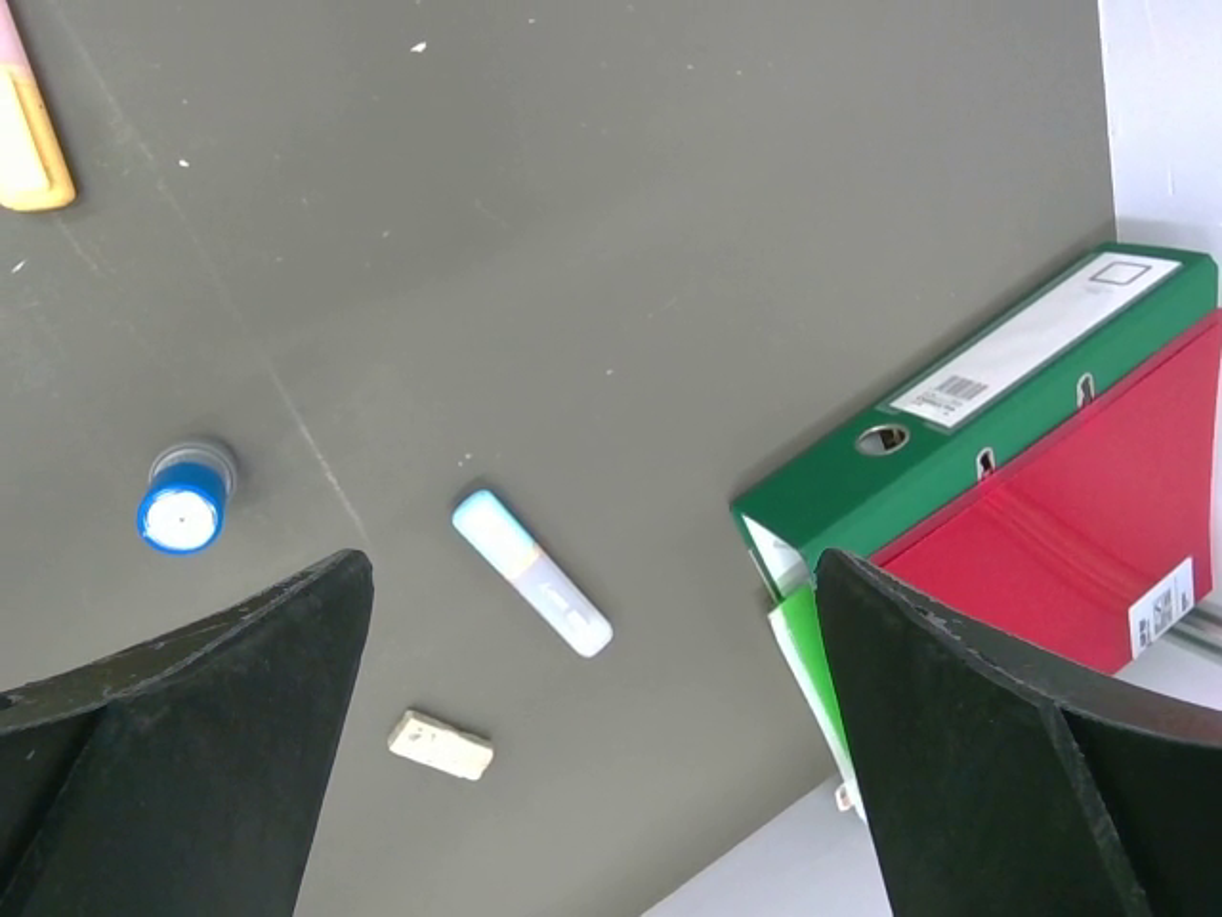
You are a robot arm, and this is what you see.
The estimated length of the green binder at (965, 415) is 32 centimeters.
